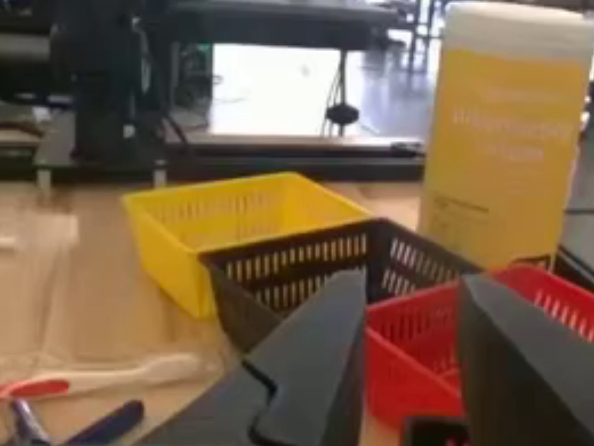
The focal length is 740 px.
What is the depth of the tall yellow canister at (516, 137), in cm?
50.5
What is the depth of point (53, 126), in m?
0.80
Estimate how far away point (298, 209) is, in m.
0.61
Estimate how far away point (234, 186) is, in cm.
59.8
